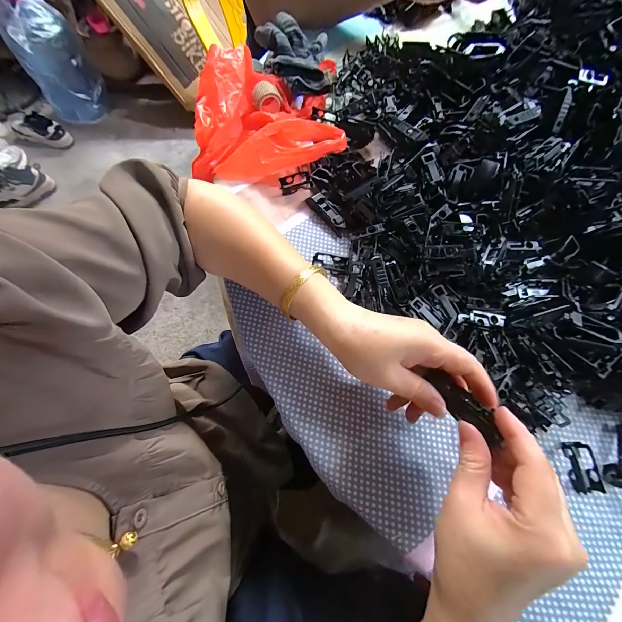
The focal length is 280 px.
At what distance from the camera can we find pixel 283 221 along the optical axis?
33.3 centimetres

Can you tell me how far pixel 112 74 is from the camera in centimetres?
183.8

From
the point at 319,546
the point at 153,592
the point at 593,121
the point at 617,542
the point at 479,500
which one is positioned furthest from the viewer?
the point at 319,546

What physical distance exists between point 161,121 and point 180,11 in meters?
0.517

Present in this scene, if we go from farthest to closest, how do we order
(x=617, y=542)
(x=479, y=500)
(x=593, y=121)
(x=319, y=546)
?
(x=319, y=546) → (x=593, y=121) → (x=617, y=542) → (x=479, y=500)

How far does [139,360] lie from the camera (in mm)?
222

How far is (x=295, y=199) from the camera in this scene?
34.7cm

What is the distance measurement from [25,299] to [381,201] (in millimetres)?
302

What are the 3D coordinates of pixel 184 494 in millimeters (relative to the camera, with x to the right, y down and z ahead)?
(-112, 165, 248)

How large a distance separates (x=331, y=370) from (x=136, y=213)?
218 millimetres

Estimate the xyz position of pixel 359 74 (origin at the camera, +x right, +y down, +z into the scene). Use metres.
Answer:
(0.075, -0.361, 0.432)

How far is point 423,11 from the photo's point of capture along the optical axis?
51.5 centimetres

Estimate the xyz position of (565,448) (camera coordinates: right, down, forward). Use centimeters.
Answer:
(23.0, 12.5, 24.4)

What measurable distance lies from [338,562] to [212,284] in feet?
3.376

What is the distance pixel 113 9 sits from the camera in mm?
1478

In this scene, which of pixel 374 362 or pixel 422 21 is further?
pixel 422 21

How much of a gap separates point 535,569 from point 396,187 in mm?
323

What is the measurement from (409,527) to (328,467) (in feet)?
0.258

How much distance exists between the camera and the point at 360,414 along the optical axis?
0.253m

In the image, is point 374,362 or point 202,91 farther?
point 202,91

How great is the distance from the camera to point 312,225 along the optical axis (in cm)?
33.2

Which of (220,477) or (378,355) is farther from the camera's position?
(220,477)

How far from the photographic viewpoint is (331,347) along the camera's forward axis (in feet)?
0.700
